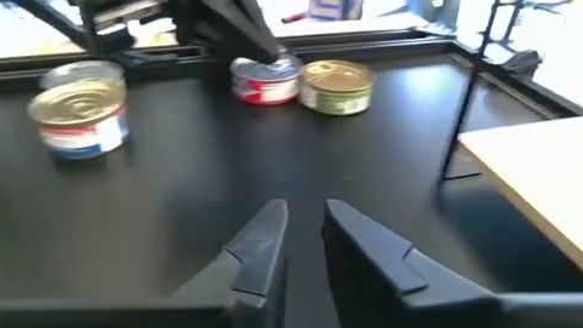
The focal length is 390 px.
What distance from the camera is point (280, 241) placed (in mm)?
79

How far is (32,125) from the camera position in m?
0.417

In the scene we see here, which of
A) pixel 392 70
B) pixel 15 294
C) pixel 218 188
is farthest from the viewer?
pixel 392 70

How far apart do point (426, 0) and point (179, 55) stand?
9.184 feet

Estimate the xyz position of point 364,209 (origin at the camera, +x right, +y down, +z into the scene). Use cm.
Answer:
(6.1, 3.9, 33.7)

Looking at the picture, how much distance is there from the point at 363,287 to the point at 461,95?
1.650 feet

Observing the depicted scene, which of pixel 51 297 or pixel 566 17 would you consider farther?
pixel 566 17

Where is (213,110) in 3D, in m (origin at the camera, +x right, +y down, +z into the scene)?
(-0.092, -0.063, 0.457)

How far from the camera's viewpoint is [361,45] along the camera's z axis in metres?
0.609

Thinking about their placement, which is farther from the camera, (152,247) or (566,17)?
(566,17)

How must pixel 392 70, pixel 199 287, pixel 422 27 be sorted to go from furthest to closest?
pixel 422 27, pixel 392 70, pixel 199 287

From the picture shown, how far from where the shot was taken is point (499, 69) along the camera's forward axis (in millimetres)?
554

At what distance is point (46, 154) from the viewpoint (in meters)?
0.375

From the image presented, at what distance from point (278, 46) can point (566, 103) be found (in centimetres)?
40.3

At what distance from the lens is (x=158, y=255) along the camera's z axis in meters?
0.286

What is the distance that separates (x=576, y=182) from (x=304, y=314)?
232 mm

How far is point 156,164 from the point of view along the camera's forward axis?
1.219 ft

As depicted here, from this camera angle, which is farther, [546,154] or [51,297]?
[546,154]

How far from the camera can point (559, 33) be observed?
298.7 cm

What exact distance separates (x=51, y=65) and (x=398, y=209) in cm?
49.0

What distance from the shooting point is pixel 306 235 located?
0.310m

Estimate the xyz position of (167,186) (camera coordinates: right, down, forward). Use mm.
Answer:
(-110, 20, 347)

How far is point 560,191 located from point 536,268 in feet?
0.195
